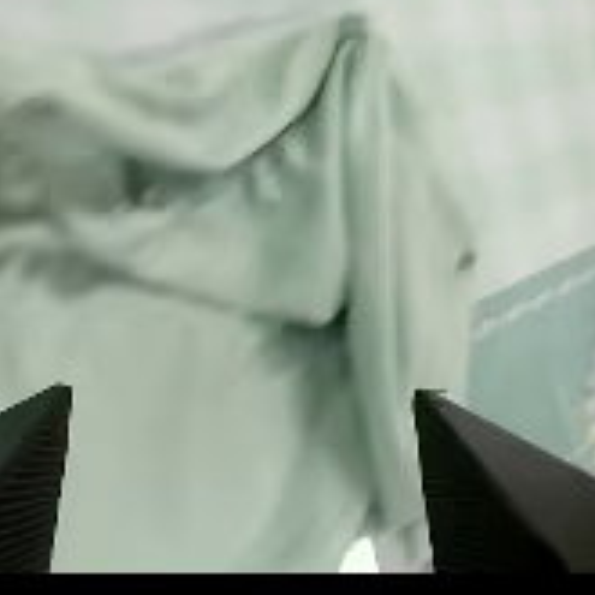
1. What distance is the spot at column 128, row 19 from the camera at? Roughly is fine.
Close to 14 inches.
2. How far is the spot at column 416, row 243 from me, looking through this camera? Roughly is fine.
Roughly 19 inches from the viewpoint.
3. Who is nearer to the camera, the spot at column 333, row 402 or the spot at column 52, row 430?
Going with the spot at column 52, row 430.
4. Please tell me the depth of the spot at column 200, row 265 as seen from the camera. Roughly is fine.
It's 15 inches away.
